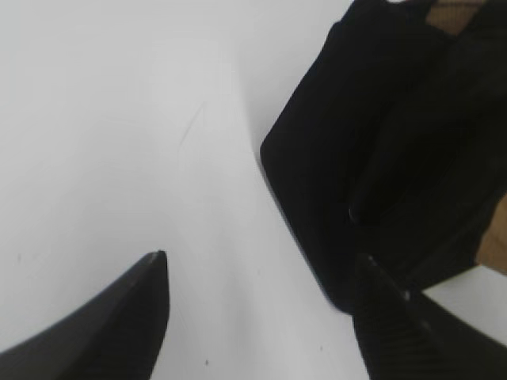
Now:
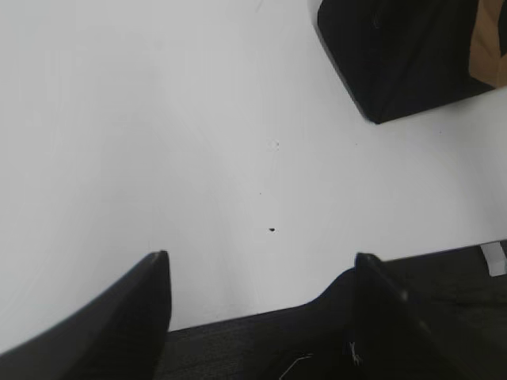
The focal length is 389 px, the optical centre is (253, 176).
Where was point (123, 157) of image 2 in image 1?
out of view
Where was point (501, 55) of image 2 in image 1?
out of view
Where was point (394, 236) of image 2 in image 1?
out of view
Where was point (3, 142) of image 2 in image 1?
out of view
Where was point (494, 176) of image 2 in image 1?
out of view
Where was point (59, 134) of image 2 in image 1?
out of view
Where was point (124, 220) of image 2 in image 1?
out of view
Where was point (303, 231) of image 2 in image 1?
out of view
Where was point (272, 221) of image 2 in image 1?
out of view
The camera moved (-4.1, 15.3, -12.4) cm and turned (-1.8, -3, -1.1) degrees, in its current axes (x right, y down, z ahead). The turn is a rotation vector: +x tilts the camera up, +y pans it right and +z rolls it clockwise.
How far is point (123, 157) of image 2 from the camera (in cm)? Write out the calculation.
In image 1: out of view, so can't triangulate
Depth ~ 37.0 cm
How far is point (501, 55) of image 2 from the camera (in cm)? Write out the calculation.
In image 1: out of view, so can't triangulate
Depth ~ 34.1 cm
